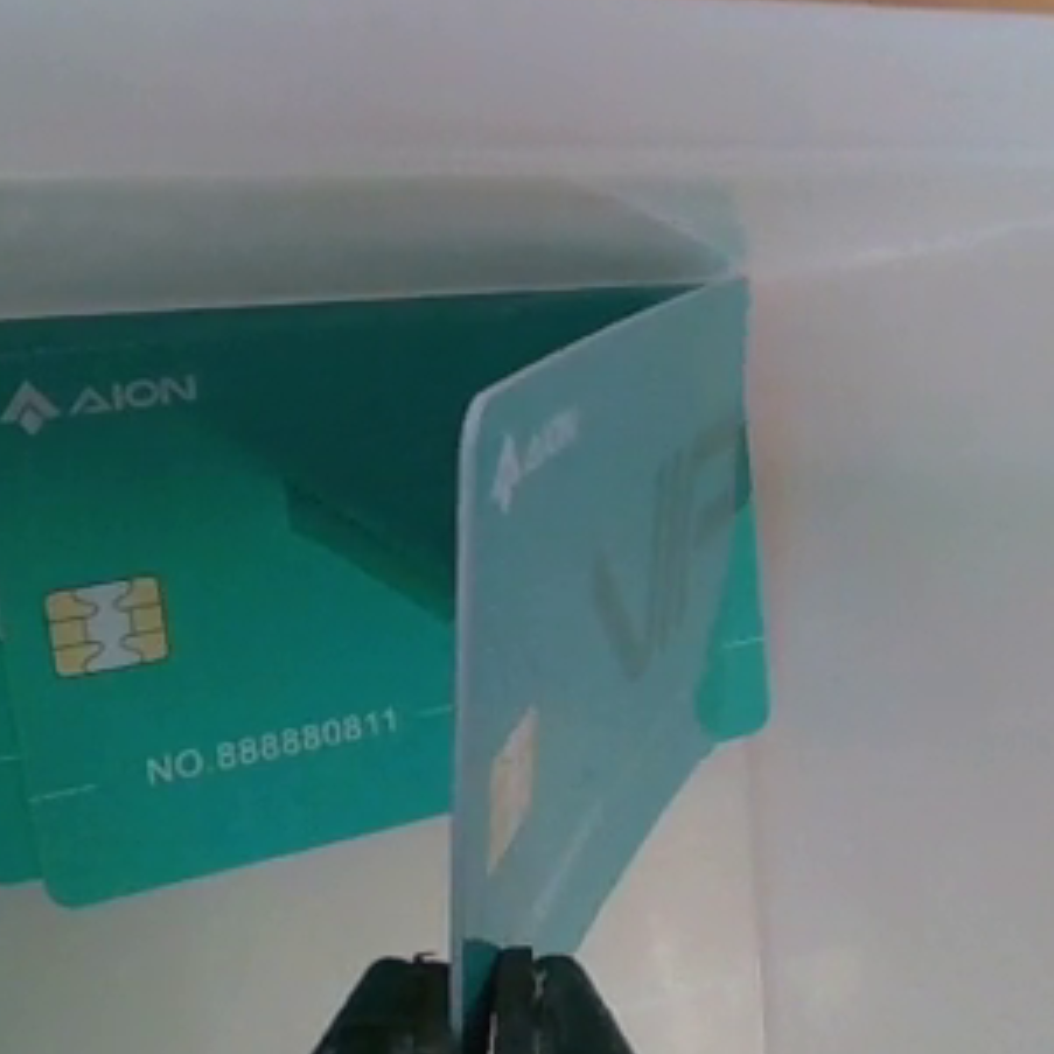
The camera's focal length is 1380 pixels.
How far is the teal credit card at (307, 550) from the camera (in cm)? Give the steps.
Actual span ≈ 5.7 cm
Endpoints: (294, 305), (323, 843)
Span in the image = √((323 - 294)² + (843 - 305)²) = 539 px
Distance = focal length · actual span / span in the image = 1380 · 5.7 / 539 = 14.6 cm
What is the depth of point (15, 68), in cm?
6.4
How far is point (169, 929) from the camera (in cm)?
14.9
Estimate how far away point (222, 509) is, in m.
0.140
